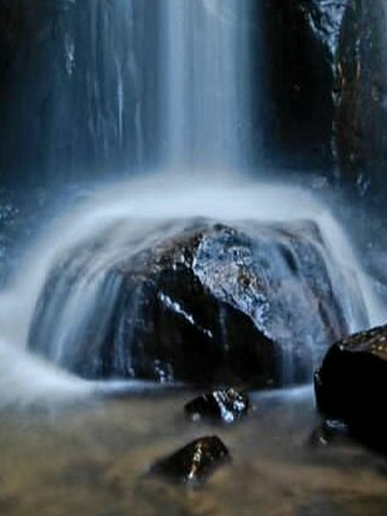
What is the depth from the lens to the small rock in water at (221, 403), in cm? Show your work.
Edges: (183, 406), (252, 406)
Physical size across the view ≈ 40.7 cm
Size in the image = 252 - 183 = 69 px
Focal length ≈ 930 px
Depth = focal length · physical size / size in the image = 930 · 40.7 / 69 = 548.6 cm
